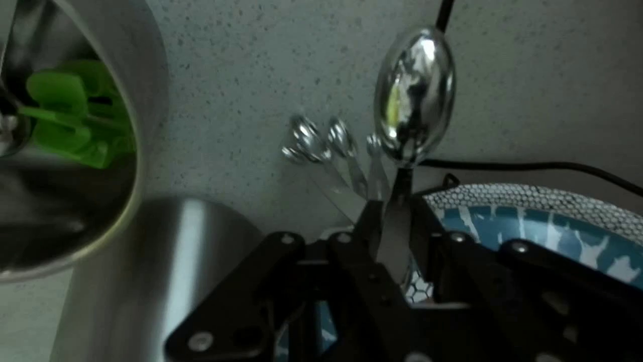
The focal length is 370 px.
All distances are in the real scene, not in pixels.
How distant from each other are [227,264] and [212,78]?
5.01 inches

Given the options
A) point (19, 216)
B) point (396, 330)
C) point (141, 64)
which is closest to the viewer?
point (396, 330)

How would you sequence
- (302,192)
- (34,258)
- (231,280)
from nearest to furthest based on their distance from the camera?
(231,280)
(34,258)
(302,192)

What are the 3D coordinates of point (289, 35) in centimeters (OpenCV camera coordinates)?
(-2.3, -9.3, 23.4)

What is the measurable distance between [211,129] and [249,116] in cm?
2.9

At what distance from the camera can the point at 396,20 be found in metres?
0.240

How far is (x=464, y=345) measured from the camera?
0.083m

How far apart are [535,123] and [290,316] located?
11.24 inches

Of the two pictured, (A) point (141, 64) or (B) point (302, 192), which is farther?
(B) point (302, 192)

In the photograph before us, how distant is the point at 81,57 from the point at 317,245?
194mm

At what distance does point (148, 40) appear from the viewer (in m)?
0.191

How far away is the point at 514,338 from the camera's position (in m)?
0.074

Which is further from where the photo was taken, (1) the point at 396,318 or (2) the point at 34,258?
(2) the point at 34,258

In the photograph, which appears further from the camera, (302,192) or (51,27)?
(302,192)

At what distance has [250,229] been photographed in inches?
11.81

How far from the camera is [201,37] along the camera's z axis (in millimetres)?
226

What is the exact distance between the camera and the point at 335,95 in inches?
10.36

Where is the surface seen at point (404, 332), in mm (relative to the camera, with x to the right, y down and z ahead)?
(16, 31, 75)

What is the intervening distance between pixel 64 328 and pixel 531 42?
14.32 inches

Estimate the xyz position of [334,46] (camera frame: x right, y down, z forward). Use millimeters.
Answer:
(6, -90, 243)

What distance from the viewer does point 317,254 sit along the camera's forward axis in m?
0.116

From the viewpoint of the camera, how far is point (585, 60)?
281 millimetres

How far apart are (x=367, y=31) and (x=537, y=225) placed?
0.216 m
